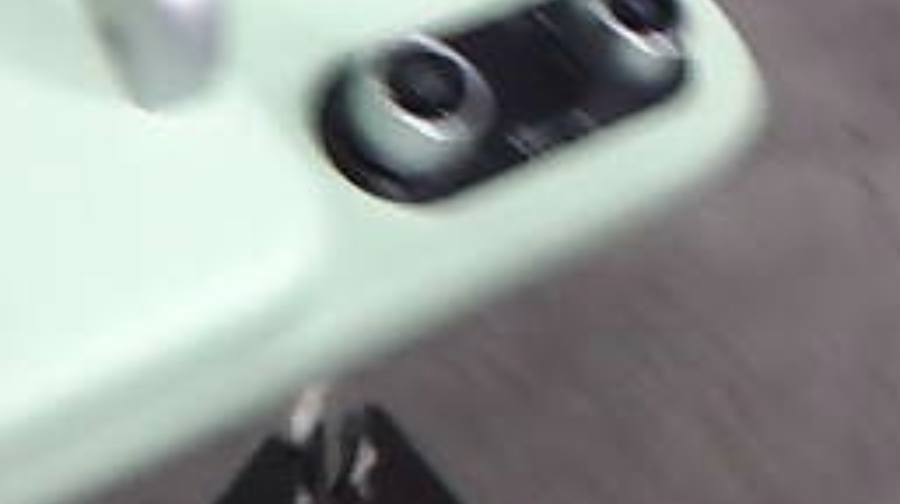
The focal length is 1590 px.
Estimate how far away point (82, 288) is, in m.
0.325
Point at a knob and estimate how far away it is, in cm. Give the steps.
Position in the image: (414, 99)
Edges: (359, 66), (471, 150)
Span in the image = sqrt((471 - 359)**2 + (150 - 66)**2) = 140 px
Physical span ~ 3.6 cm
Depth = focal length * physical span / span in the image = 1590 * 3.6 / 140 = 40.9 cm
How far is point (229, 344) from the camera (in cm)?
33.9
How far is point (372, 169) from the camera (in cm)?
40.7
